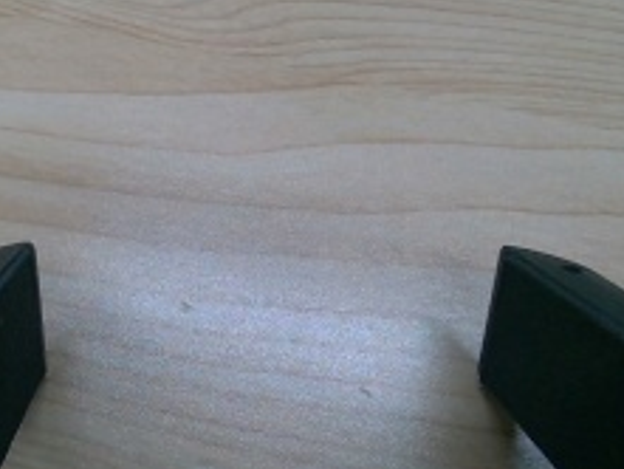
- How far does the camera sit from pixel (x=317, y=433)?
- 9.6 centimeters, roughly.
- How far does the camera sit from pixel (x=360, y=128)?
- 13.0 centimeters, roughly.
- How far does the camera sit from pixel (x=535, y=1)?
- 15.8 centimeters, roughly.
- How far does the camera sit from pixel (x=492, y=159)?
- 13.0 centimeters, roughly.
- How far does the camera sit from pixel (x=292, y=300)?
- 10.8 centimeters, roughly.
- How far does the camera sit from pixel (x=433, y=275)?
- 11.4 centimeters, roughly.
